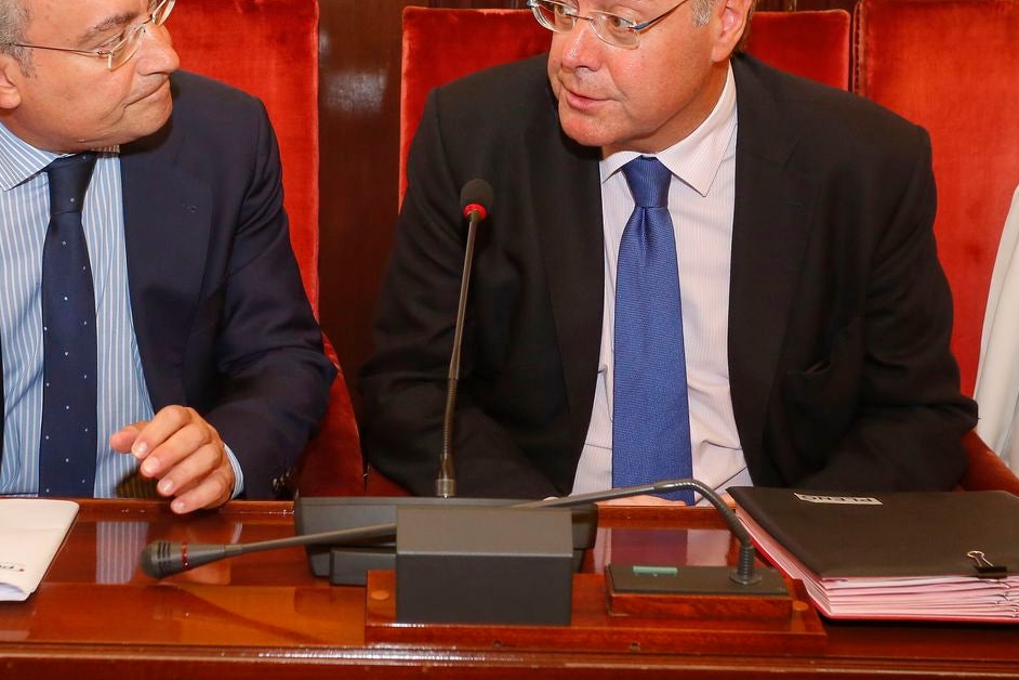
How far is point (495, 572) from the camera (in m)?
0.98
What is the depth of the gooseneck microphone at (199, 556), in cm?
107.2
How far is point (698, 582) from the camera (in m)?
1.01
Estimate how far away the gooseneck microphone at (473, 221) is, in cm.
128.4
